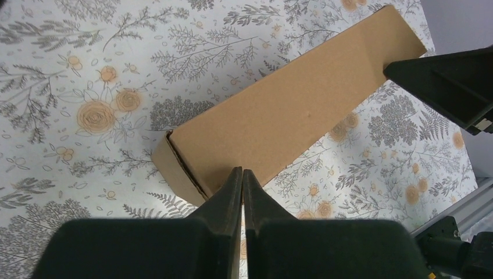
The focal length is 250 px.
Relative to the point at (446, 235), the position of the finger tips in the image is higher.
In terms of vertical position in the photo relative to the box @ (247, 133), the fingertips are further down.
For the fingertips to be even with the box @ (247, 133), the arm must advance 1.0 in.
